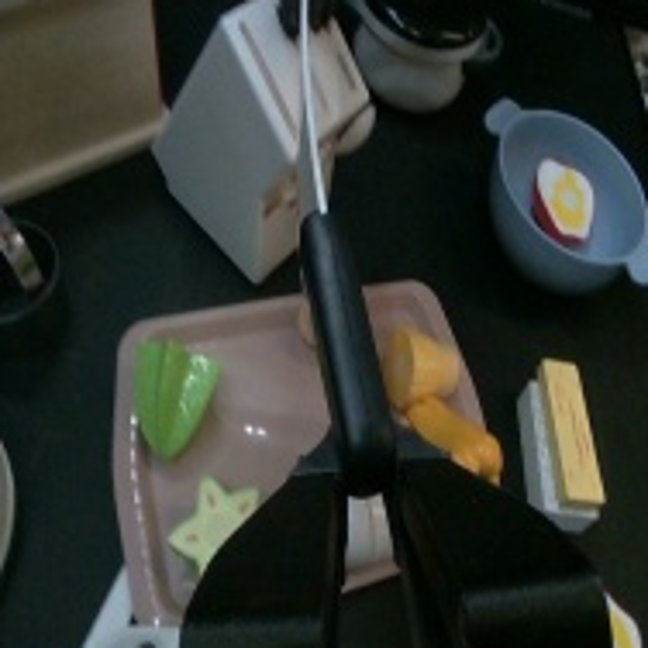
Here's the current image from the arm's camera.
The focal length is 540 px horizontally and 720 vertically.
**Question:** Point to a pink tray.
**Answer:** (274,408)

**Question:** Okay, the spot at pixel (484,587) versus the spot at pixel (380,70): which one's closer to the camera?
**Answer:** The spot at pixel (484,587).

